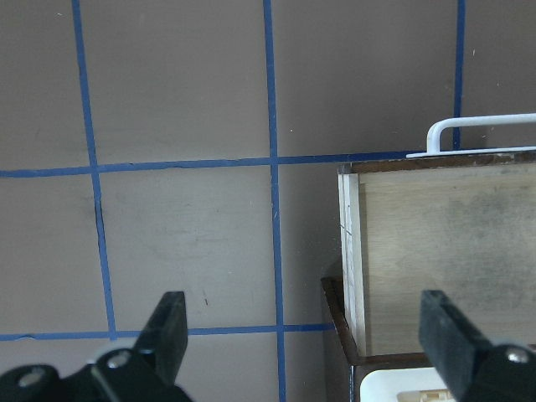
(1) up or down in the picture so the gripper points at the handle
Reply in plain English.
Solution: Up, in the camera frame.
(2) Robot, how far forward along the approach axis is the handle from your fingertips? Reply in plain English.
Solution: I'd say 8.8 inches.
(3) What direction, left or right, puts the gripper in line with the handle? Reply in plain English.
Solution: That's right.
